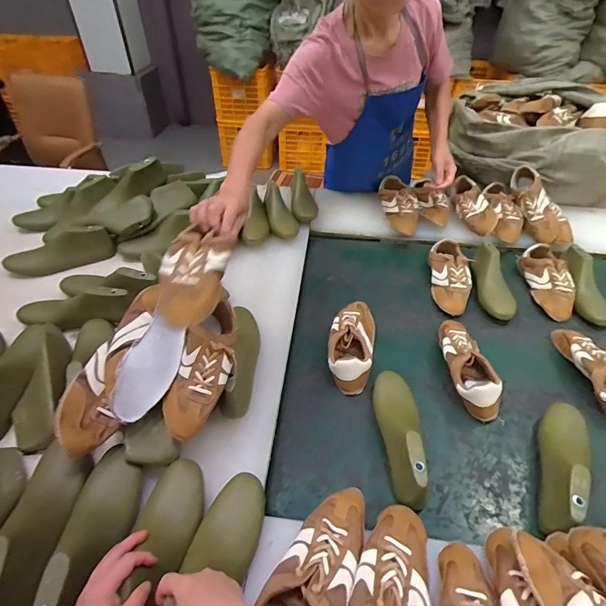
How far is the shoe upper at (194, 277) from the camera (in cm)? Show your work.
Edge pixels: (199, 230), (174, 328)
Physical span ≈ 15.8 cm
Span in pixels = √((199 − 174)² + (328 − 230)²) = 101 px
Focal length ≈ 390 px
Depth = focal length × physical span ÷ span in pixels = 390 × 15.8 ÷ 101 = 61.0 cm
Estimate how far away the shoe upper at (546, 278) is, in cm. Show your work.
Edge pixels: (531, 245), (567, 321)
Physical span ≈ 22.3 cm
Span in pixels = √((567 − 531)² + (321 − 245)²) = 84 px
Depth = focal length × physical span ÷ span in pixels = 390 × 22.3 ÷ 84 = 103.5 cm
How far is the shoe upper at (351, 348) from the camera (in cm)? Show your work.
Edge pixels: (356, 301), (346, 395)
Physical span ≈ 21.3 cm
Span in pixels = √((356 − 346)² + (395 − 301)²) = 95 px
Depth = focal length × physical span ÷ span in pixels = 390 × 21.3 ÷ 95 = 87.4 cm
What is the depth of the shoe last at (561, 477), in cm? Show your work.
Edge pixels: (561, 402), (562, 531)
Physical span ≈ 22.4 cm
Span in pixels = √((562 − 561)² + (531 − 402)²) = 129 px
Depth = focal length × physical span ÷ span in pixels = 390 × 22.4 ÷ 129 = 67.7 cm
